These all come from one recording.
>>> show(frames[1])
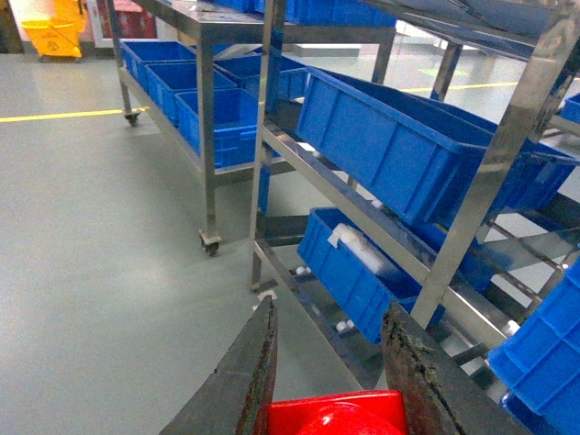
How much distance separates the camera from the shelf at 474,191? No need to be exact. 51 cm
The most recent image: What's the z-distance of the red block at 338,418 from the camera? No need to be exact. 7 cm
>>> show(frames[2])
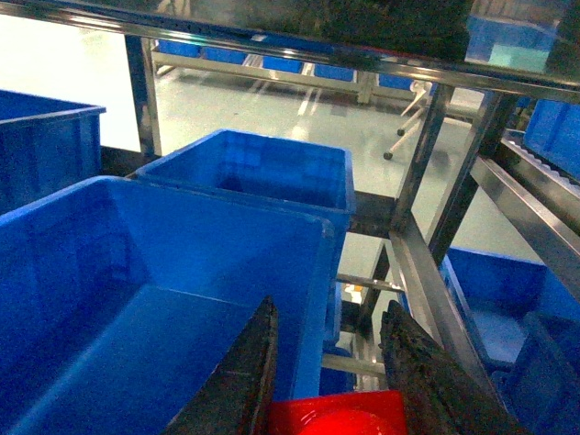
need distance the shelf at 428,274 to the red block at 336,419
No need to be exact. 68 cm
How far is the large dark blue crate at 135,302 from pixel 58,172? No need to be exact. 50 cm
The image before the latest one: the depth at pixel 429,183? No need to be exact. 66 cm
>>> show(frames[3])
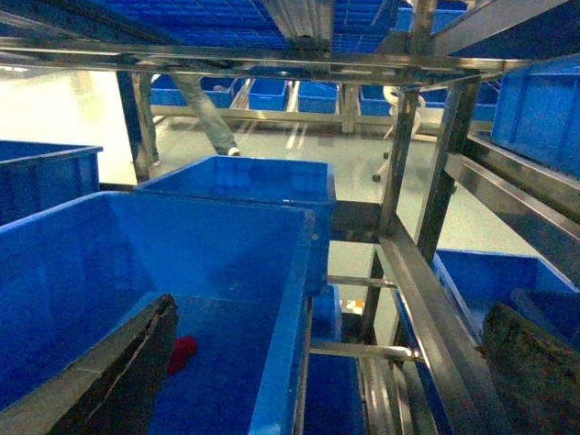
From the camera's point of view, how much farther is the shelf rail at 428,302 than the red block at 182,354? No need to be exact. 20 cm
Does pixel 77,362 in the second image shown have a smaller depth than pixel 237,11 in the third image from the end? yes
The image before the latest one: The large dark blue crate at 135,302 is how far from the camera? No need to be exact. 51 cm
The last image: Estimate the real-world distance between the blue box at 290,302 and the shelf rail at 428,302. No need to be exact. 43 cm
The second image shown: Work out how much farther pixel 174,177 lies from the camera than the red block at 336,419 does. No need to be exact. 58 cm
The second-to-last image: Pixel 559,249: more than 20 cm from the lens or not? yes
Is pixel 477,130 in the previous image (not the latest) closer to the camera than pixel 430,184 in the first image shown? no
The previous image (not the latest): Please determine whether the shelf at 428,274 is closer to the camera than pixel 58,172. yes
